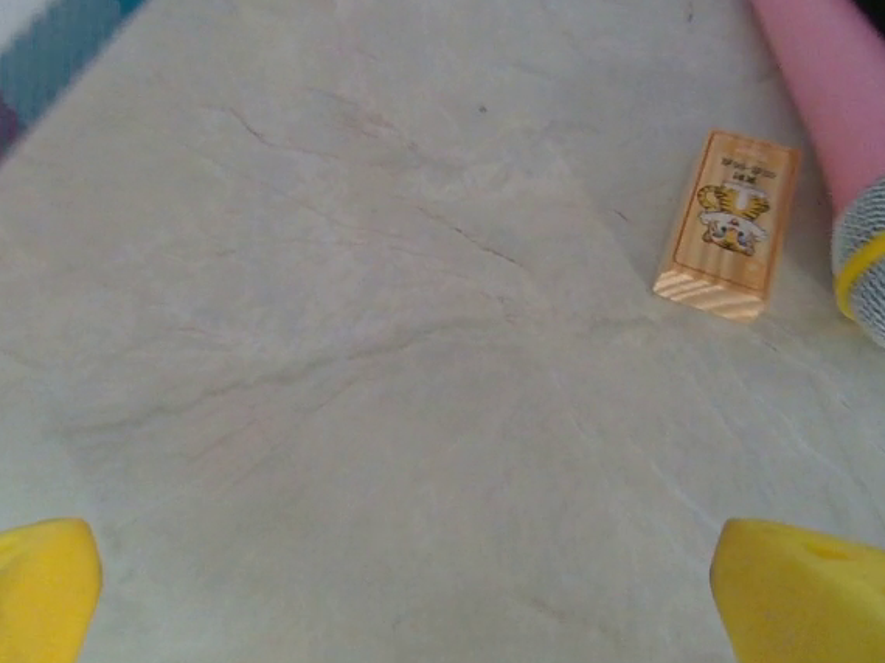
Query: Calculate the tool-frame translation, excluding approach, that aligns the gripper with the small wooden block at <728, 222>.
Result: 9.5 cm to the right, 2.2 cm up
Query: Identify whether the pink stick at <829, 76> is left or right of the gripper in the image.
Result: right
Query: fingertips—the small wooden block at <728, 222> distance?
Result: 14.2 cm
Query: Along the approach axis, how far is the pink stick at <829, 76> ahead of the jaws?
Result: 13.2 cm
